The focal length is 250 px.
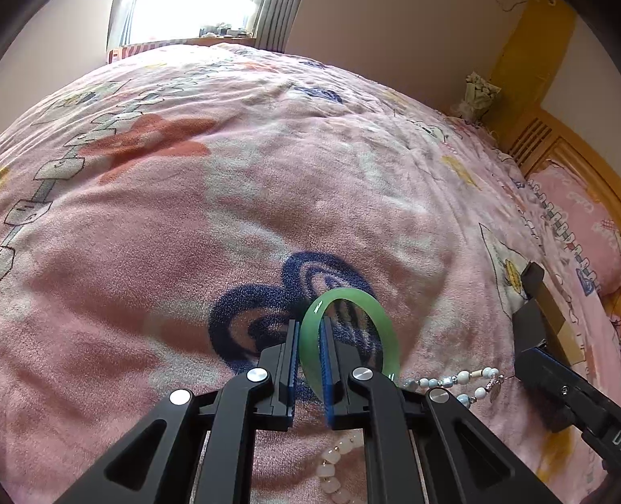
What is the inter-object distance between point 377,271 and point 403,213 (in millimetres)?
97

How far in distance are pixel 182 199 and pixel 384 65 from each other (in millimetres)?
1789

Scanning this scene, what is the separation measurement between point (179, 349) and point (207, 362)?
0.02 meters

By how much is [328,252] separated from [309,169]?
4.27 inches

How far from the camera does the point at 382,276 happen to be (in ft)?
0.62

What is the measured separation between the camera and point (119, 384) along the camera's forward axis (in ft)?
0.29

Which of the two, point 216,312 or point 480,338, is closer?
point 216,312

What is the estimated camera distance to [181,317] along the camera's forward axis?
12.7 centimetres

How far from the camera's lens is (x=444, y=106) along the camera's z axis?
1396mm

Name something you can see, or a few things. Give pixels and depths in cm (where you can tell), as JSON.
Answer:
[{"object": "green bangle", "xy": [349, 338]}, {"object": "pale bead bracelet", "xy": [450, 382]}, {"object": "white bead strand", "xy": [341, 475]}, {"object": "pink blanket", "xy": [228, 201], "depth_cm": 18.7}]

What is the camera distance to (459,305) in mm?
195

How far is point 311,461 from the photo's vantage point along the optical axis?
0.10 metres

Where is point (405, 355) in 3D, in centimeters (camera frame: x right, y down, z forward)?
(7.0, 7.5, 16.2)

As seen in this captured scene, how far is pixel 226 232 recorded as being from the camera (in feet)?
0.55

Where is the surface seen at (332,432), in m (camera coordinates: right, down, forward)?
(0.013, 0.104, 0.116)

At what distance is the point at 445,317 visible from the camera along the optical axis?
187mm

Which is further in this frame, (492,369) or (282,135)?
(282,135)
